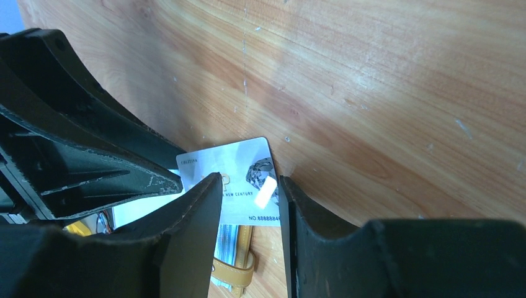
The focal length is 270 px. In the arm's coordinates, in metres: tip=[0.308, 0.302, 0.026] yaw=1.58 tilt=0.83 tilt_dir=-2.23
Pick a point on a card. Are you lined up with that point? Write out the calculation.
Card: at (240, 159)
Going straight down, the gripper lands at: (261, 173)
Error right in the image ≈ -0.017 m
Error up in the image ≈ 0.003 m
Image right, in the arm's axes = (cos(yaw), sin(yaw)) = (cos(1.58), sin(1.58)) = (-0.009, 1.000)
Image up, in the arm's axes = (-sin(yaw), cos(yaw)) = (-1.000, -0.009)
Move = error right × image right + error up × image up = -0.017 × (-0.009, 1.000) + 0.003 × (-1.000, -0.009) = (-0.003, -0.017) m
New position = tip + move = (0.308, 0.302) + (-0.003, -0.017) = (0.305, 0.285) m
Distance to move = √((-0.003)² + (-0.017)²) = 0.017 m
Lined up (within 0.02 m)? 0.017 < 0.02, so yes
